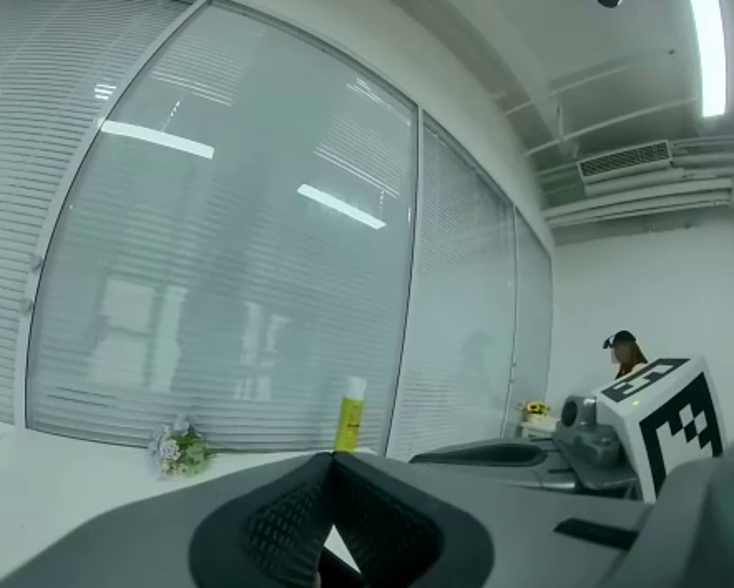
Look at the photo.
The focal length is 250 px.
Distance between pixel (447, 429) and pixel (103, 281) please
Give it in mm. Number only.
1348

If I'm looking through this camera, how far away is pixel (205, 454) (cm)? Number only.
39.5

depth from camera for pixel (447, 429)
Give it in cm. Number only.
105.0

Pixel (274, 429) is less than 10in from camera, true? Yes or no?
no

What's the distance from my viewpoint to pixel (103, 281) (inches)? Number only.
14.9

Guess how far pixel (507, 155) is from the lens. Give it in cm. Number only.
201.0

